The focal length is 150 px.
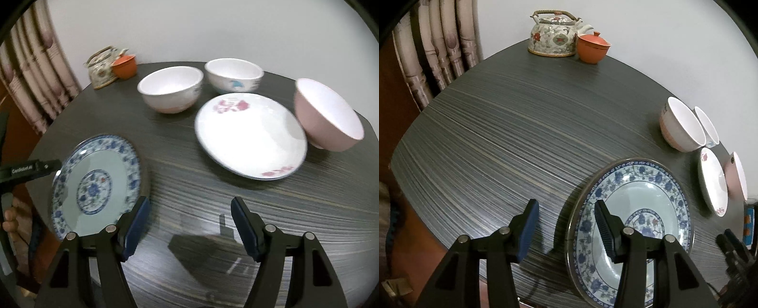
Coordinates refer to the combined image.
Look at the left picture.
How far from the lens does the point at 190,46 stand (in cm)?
38.9

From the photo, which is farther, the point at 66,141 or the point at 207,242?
the point at 66,141

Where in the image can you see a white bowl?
(171, 89)

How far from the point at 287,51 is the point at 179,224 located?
492 millimetres

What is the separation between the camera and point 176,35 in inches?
14.42

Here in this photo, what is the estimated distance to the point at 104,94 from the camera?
37.9 cm

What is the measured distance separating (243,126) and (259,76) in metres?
0.106

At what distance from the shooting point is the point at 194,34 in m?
0.349

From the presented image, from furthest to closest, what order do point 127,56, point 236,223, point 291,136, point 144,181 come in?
point 127,56 → point 291,136 → point 144,181 → point 236,223

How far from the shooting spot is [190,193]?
0.181m

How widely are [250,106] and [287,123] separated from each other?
74mm

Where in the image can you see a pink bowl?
[327,119]

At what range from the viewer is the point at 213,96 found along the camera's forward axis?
294mm

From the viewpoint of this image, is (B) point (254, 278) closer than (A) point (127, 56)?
Yes

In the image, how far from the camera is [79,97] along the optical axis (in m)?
0.424

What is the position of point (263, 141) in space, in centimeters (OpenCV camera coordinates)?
(11.5, -2.0, 20.8)

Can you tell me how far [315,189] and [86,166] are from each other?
36.9 centimetres

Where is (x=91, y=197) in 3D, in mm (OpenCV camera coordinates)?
(-149, 63, 181)

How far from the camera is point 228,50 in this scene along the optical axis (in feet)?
1.178
